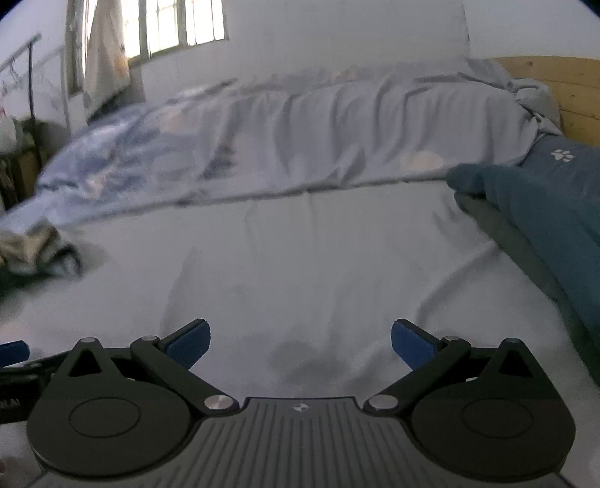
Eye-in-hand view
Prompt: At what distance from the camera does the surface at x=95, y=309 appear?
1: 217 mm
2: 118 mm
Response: 1

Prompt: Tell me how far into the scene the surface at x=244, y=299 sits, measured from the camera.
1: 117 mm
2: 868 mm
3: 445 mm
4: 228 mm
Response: 4

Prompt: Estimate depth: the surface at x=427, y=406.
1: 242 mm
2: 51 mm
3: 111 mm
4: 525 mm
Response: 2

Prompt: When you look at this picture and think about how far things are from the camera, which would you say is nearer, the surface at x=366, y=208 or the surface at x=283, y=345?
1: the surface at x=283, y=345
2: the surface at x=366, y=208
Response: 1

